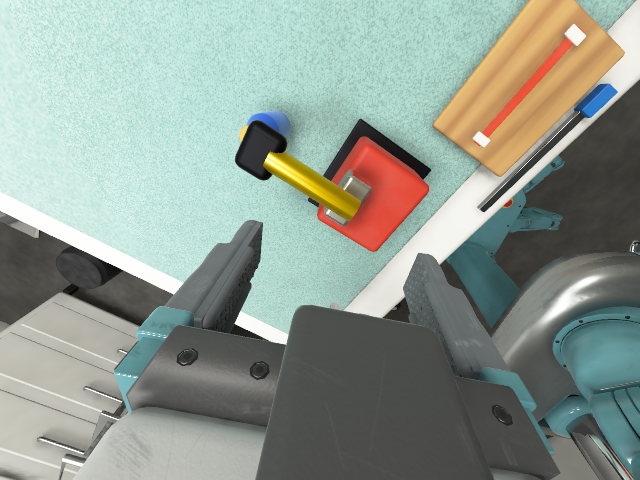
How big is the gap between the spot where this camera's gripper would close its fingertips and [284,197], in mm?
454

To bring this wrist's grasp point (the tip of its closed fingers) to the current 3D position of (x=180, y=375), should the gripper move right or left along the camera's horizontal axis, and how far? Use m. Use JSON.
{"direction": "left", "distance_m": 0.042}

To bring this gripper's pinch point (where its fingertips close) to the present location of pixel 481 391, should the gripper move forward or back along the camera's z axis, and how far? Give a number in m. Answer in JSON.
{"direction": "back", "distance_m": 0.089}

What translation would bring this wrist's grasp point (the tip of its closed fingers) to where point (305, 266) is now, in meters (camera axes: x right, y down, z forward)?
(-0.048, 0.059, 0.518)

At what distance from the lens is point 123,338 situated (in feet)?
5.788

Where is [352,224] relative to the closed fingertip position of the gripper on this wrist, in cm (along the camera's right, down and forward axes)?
(5.0, -3.8, 31.8)

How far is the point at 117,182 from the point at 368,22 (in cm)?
62.5

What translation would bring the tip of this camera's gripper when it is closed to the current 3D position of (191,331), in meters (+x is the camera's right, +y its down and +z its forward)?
(-0.044, 0.014, -0.088)

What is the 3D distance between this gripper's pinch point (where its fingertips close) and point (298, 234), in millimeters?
479

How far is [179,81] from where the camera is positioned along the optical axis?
19.50 inches

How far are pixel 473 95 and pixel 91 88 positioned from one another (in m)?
0.726

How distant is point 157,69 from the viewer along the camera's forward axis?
489mm

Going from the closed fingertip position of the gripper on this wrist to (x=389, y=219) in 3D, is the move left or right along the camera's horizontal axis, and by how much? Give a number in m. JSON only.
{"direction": "right", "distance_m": 0.115}

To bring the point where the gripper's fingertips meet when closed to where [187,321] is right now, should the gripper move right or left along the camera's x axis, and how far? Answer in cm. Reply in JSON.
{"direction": "left", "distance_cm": 5.2}

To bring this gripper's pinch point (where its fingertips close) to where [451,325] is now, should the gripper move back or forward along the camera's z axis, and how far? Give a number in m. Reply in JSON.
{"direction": "back", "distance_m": 0.054}

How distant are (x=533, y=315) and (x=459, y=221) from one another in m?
0.234

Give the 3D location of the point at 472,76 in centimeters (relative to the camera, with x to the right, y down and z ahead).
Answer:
(26.0, -27.9, 44.2)

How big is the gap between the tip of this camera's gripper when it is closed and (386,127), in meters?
0.431

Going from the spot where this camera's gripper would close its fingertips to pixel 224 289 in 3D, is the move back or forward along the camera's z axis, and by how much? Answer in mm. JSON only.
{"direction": "back", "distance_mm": 59}

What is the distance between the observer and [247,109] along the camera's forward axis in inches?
20.03
